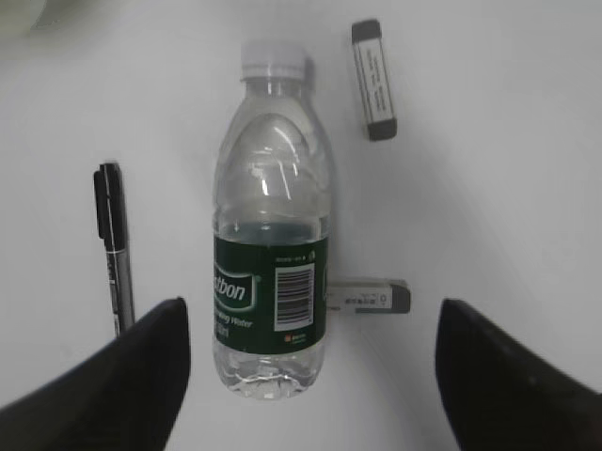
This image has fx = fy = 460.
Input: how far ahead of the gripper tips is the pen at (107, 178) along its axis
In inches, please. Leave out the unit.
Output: 5.6
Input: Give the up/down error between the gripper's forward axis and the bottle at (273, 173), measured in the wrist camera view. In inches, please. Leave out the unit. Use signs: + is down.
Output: -0.6
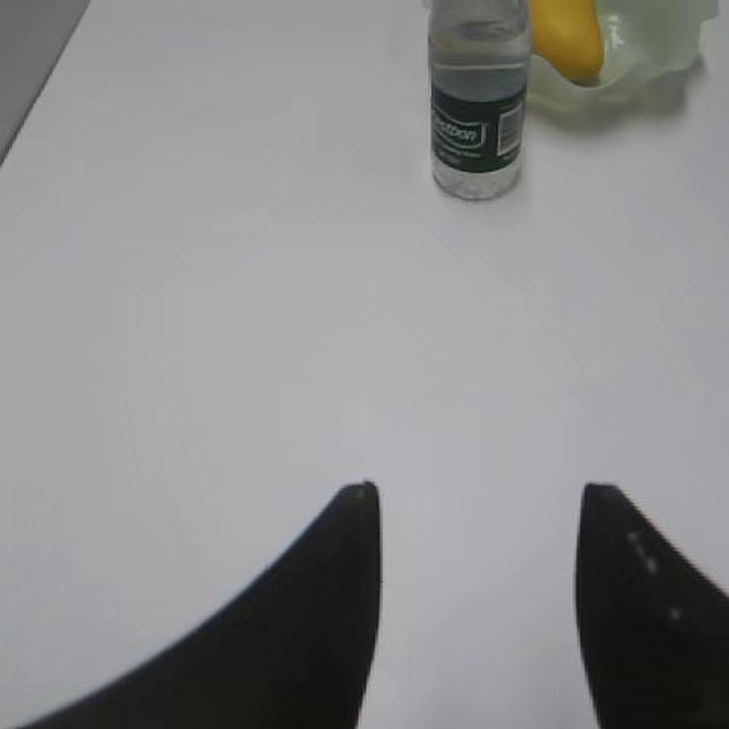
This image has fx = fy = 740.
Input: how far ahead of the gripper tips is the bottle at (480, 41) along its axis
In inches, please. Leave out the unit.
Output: 13.4
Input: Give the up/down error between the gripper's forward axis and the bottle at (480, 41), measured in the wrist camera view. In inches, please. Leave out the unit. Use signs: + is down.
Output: -3.2
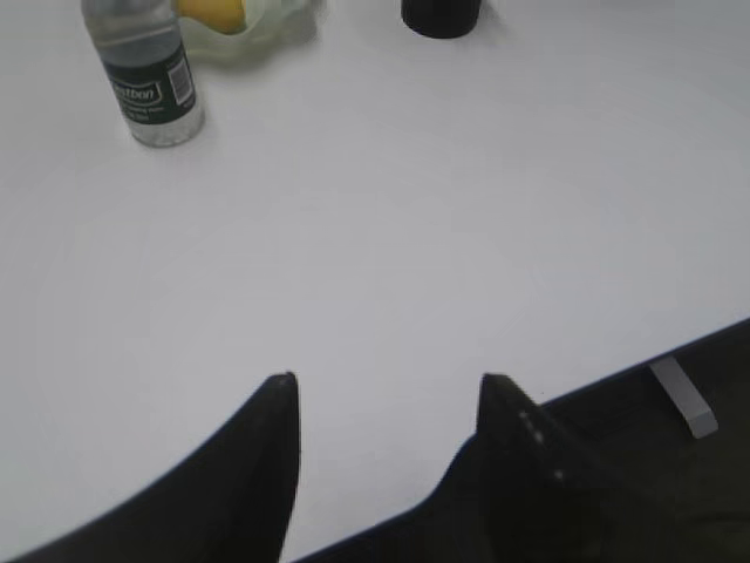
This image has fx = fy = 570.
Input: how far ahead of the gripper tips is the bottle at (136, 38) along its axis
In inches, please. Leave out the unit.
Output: 12.4
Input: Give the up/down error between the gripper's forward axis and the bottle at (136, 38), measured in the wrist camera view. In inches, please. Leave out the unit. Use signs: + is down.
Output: -3.0
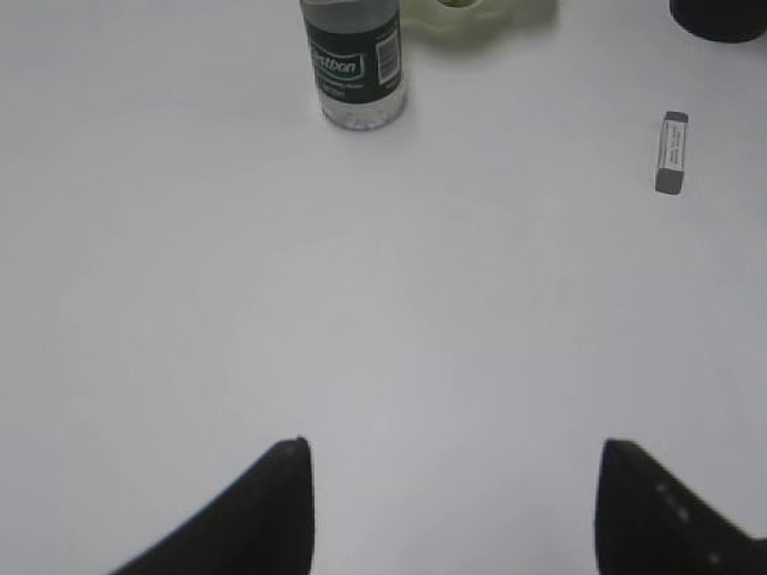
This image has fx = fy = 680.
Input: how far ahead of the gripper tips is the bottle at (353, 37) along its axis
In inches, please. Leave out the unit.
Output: 13.0
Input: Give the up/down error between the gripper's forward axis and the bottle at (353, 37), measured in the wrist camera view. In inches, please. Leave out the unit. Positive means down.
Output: -3.1
